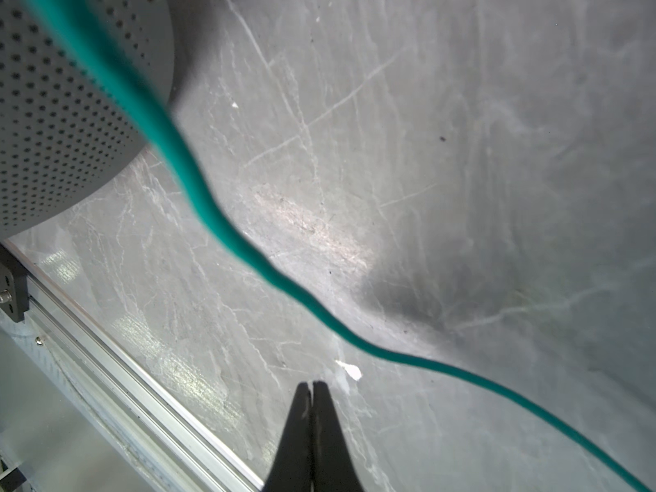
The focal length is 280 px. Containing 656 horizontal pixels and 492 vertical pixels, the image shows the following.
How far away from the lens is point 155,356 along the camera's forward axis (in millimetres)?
201

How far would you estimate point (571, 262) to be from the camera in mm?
93

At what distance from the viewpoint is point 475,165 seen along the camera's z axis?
0.09 meters

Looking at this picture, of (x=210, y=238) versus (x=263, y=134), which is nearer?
(x=263, y=134)

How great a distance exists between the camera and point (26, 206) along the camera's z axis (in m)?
0.12

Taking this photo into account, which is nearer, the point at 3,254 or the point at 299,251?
the point at 299,251

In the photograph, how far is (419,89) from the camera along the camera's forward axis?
0.09 metres

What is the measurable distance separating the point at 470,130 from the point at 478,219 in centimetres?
2.8

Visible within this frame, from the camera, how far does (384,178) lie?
4.17 inches

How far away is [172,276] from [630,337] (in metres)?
0.21

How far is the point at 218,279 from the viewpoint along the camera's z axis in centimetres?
15.3

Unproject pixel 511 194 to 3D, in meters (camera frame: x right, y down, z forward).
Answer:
(0.059, -0.016, 0.093)

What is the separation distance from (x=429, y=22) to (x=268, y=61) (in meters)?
0.06

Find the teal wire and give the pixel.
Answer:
(194, 192)

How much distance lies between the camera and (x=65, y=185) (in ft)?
0.40

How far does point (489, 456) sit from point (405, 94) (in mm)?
142

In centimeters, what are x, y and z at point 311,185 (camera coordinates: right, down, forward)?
(-0.8, -2.4, 11.7)

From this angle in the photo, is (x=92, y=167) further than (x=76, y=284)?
No
